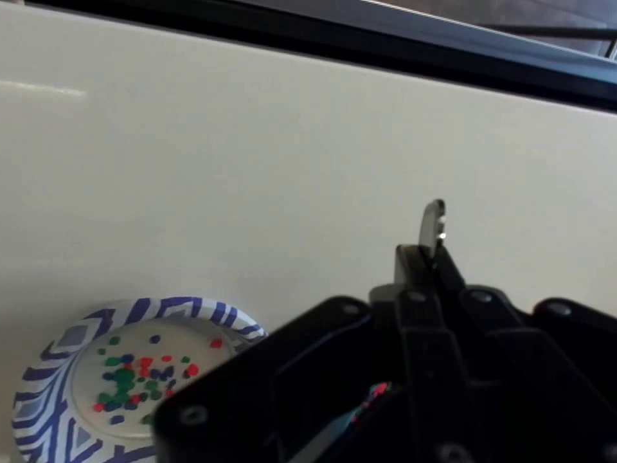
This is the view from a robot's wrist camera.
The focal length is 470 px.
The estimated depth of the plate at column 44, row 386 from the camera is 25.6 centimetres.
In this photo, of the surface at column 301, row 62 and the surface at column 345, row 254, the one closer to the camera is the surface at column 301, row 62.
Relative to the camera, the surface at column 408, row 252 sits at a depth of 16.3 centimetres.
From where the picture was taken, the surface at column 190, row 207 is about 28.3 centimetres away.
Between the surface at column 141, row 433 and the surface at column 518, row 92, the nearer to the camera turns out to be the surface at column 141, row 433.
